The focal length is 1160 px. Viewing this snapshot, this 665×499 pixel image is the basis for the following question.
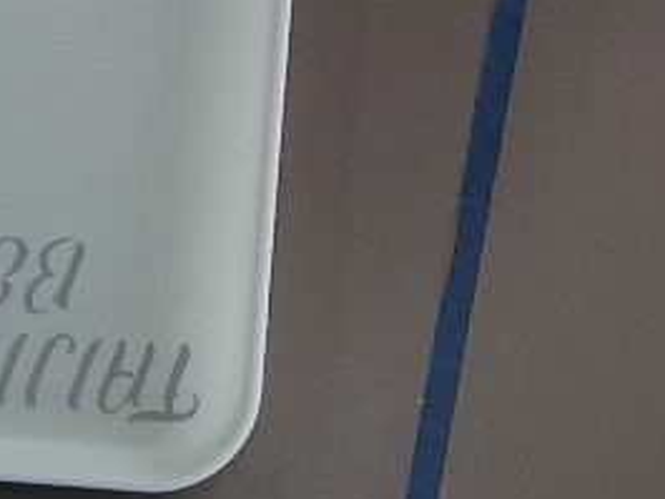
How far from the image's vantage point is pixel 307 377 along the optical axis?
0.373 meters

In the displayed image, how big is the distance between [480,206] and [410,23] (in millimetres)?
62

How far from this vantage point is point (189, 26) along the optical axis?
0.352 meters

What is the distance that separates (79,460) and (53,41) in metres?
0.131

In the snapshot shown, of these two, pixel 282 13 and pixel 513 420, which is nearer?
pixel 282 13

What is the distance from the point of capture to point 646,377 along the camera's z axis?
37.5 cm

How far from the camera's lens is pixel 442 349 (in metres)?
0.373

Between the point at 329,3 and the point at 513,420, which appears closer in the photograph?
the point at 329,3

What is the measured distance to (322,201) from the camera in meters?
0.363

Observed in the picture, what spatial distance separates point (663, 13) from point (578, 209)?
6.6cm

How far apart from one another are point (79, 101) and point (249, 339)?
91 millimetres

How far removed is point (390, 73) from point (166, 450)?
137 mm

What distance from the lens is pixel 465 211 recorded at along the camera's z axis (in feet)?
1.196

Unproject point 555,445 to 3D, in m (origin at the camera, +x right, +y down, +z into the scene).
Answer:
(0.071, 0.062, 0.379)

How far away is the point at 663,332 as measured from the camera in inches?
14.67

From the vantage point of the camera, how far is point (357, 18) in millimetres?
353

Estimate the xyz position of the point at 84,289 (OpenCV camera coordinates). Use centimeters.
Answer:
(-7.8, 1.2, 36.7)

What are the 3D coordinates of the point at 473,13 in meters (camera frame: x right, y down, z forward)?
(0.044, -0.073, 0.353)

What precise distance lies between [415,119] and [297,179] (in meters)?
0.041

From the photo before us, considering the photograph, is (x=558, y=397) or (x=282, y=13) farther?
(x=558, y=397)

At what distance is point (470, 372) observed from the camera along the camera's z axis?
0.374m
